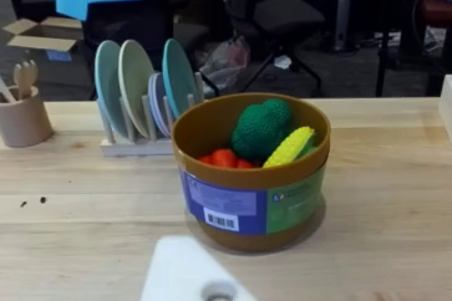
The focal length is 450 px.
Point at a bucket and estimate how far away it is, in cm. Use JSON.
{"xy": [253, 204], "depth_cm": 36.7}
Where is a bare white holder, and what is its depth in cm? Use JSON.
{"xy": [153, 146], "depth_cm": 54.3}
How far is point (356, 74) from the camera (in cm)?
294.5
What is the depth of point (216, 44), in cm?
298.1
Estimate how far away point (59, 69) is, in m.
3.06
